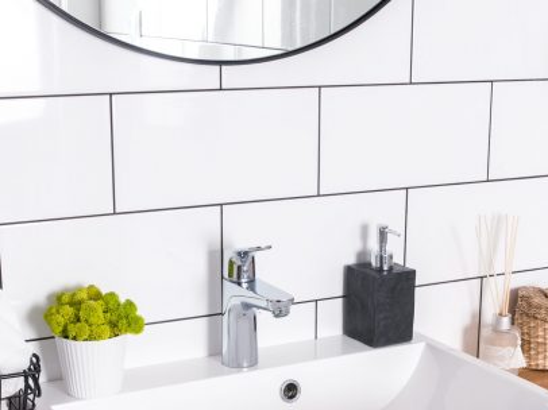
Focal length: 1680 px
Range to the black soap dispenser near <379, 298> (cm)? 221.1 centimetres.
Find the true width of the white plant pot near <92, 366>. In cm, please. 7.7 centimetres.
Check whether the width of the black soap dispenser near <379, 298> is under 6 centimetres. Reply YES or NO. NO.
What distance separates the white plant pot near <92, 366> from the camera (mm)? 2017 millimetres.
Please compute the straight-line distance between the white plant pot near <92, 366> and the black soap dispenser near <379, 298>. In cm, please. 41.2 centimetres.
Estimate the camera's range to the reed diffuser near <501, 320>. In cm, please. 230.6 centimetres.
